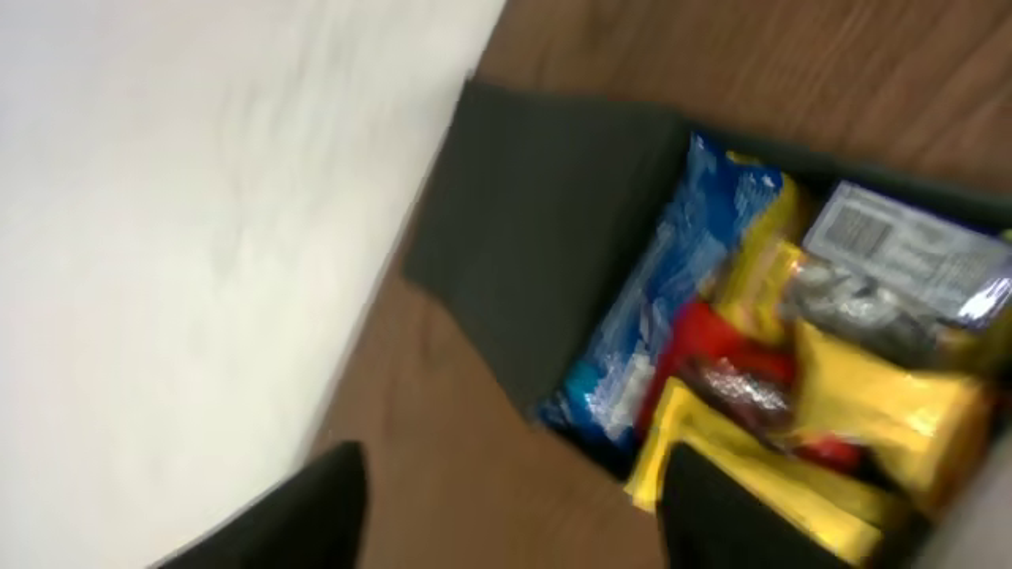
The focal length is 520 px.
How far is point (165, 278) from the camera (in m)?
0.398
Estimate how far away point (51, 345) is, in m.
0.370
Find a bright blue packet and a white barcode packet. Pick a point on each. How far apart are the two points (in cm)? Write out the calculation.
Bright blue packet: pixel (729, 190), depth ~ 27.1 cm
White barcode packet: pixel (928, 258), depth ~ 21.6 cm
Difference across the image ~ 7.3 cm
Depth difference = 27.1 - 21.6 = 5.5 cm
Straight-line distance = sqrt(difference across the image**2 + depth difference**2) = sqrt(7.3**2 + 5.5**2) = 9.1 cm
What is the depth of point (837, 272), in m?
0.240
